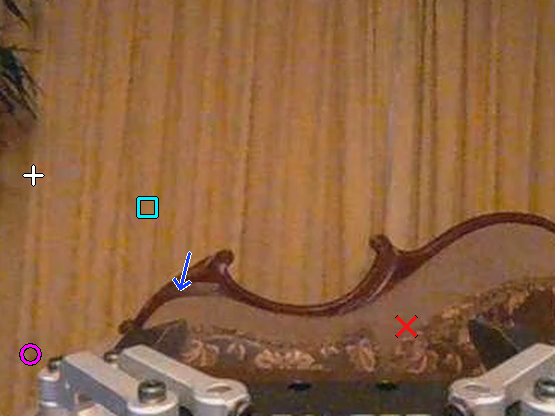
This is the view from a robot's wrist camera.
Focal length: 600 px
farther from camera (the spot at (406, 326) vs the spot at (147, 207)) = spot at (147, 207)
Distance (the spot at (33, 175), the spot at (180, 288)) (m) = 0.95
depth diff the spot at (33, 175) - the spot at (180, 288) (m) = 0.49
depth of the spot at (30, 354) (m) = 2.57
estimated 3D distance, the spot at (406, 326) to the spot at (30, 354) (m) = 1.60
